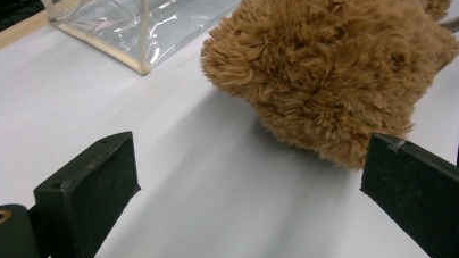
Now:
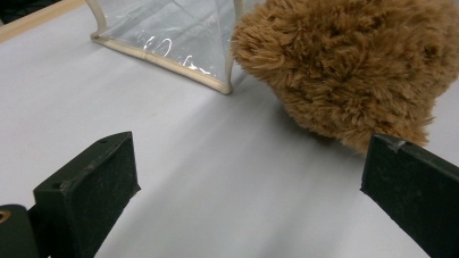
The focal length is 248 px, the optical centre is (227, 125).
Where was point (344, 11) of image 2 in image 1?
[306, 23]
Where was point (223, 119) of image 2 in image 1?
[203, 134]
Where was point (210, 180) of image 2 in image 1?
[190, 199]
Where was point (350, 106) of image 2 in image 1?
[322, 119]
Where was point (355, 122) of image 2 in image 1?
[329, 135]
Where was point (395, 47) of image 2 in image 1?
[361, 56]
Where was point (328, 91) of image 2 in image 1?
[299, 105]
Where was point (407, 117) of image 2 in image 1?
[384, 127]
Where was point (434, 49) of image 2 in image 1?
[402, 56]
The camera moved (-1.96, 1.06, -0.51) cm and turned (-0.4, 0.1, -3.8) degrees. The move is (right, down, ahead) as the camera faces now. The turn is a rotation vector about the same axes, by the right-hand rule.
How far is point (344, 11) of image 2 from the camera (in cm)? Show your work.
In image 1: (306, 23)
Lens distortion: small
With the camera's turn undone = (306, 23) rotated by (0.4, -0.1, 3.8) degrees = (312, 26)
Disparity in x = 312 − 344 = -32 px
Pixels from centre = 312 − 227 = 85 px
Depth = (focal length × move right − pixels from centre × move ahead) / disparity = (248 × (-1.96) − 85 × (-0.51)) / (-32) = (-486.08 − (-43.35)) / (-32) = -442.73 / (-32) = 13.8 cm
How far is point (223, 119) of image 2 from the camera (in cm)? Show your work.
In image 1: (203, 134)
Lens distortion: small
With the camera's turn undone = (203, 134) rotated by (0.4, -0.1, 3.8) degrees = (202, 131)
Disparity in x = 202 − 223 = -21 px
Pixels from centre = 202 − 227 = -25 px
Depth = (focal length × move right − pixels from centre × move ahead) / disparity = (248 × (-1.96) − (-25) × (-0.51)) / (-21) = (-486.08 − 12.75) / (-21) = -498.83 / (-21) = 23.8 cm
